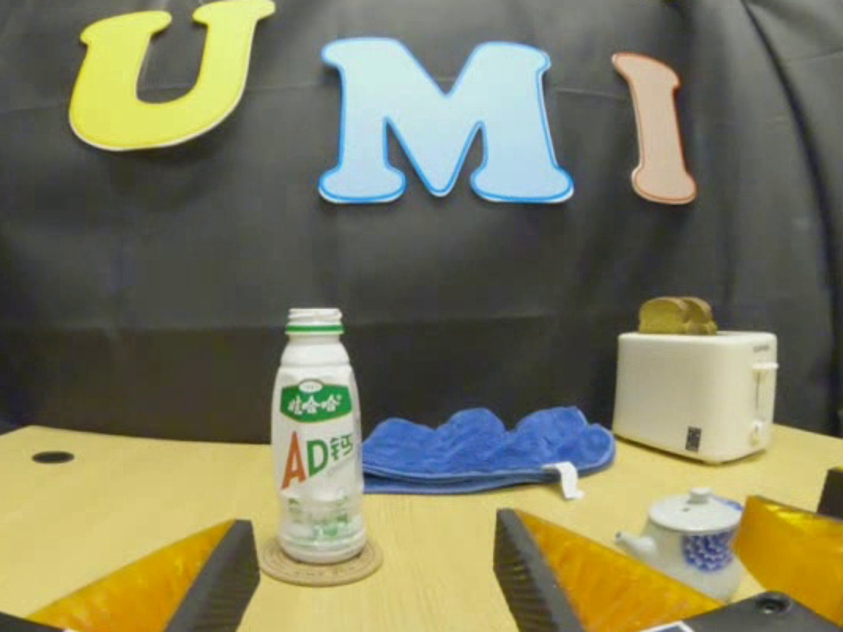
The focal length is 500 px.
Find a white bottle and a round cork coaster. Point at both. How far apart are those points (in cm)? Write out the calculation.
White bottle: at (315, 440), depth ≈ 30.5 cm
Round cork coaster: at (319, 574), depth ≈ 28.9 cm
Offset in the image plane ≈ 10.6 cm
Depth offset = 30.5 - 28.9 = 1.6 cm
Straight-line distance = √(offset in the image plane² + depth offset²) = √(10.6² + 1.6²) = 10.7 cm
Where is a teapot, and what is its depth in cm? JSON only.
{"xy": [689, 538], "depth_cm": 19.0}
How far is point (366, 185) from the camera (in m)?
0.65
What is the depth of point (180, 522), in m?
0.38
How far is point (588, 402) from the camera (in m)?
0.65
